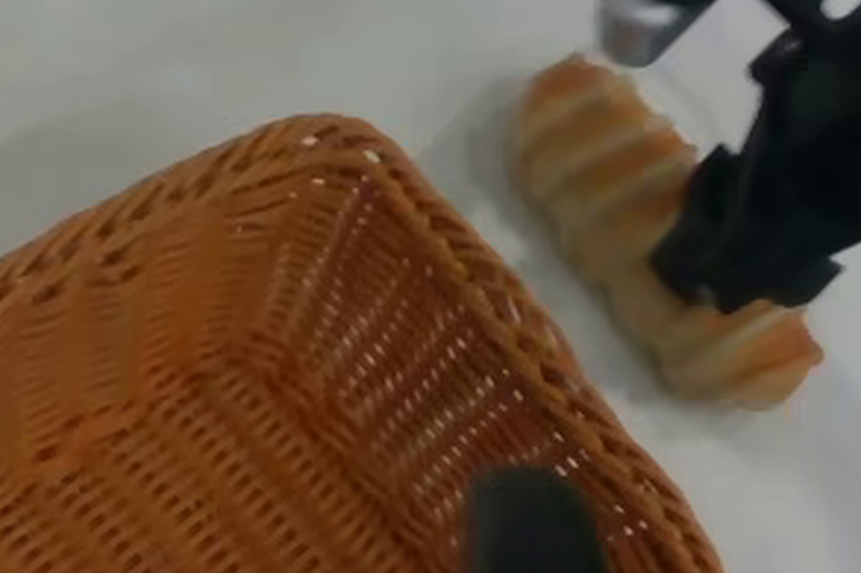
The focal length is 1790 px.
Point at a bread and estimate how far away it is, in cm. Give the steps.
Pixel: (603, 163)
Opposite edges: (544, 71), (762, 406)
Apparent span = √((762 − 544)² + (406 − 71)²) = 400 px
Real span ≈ 13.5 cm
Distance from the camera = focal length × real span ÷ apparent span = 1790 × 13.5 ÷ 400 = 60.4 cm
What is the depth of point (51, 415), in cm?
50.1
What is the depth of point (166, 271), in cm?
49.4
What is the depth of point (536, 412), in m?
0.502
